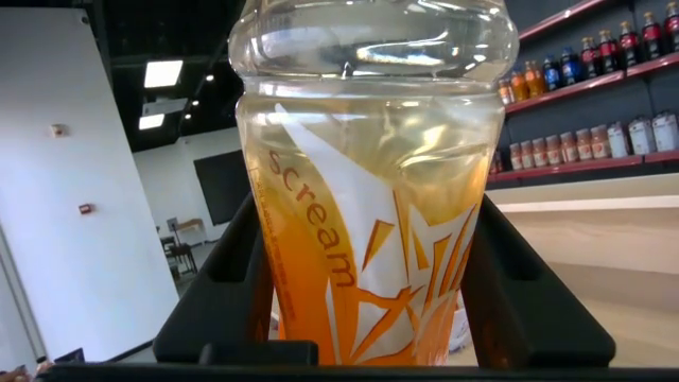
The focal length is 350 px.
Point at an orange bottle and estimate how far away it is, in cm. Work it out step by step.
Location: (520, 86)
Opposite edges: (514, 71), (524, 99)
Apparent span = √((524 - 514)² + (99 - 71)²) = 30 px
Physical span ≈ 18.7 cm
Distance = focal length · physical span / apparent span = 350 · 18.7 / 30 = 218.2 cm
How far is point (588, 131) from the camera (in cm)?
200.5
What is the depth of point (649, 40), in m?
1.604
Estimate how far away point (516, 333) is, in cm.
7.0
